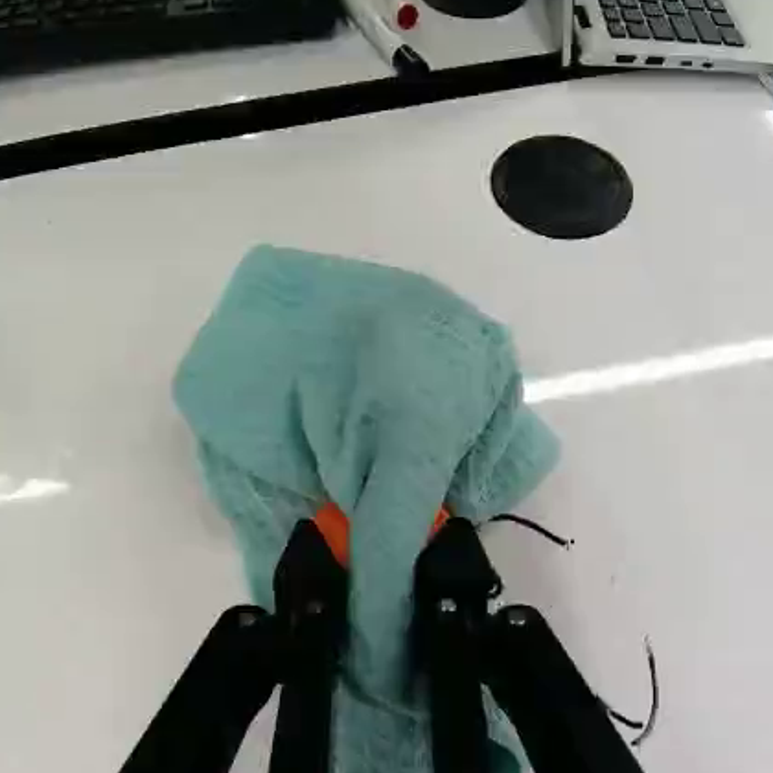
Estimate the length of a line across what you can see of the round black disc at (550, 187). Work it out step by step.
Real size ≈ 8.9 cm
Endpoints: (492, 187), (630, 187)
Size in the image = 630 − 492 = 138 px
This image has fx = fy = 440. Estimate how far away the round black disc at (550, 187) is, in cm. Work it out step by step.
Distance = focal length × real size / size in the image = 440 × 8.9 / 138 = 28.4 cm
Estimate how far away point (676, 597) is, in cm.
20.0
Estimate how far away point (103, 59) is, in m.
0.33
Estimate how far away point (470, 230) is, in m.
0.28
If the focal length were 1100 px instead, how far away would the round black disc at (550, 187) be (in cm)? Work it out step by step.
Distance = focal length × real size / size in the image = 1100 × 8.9 / 138 = 70.9 cm
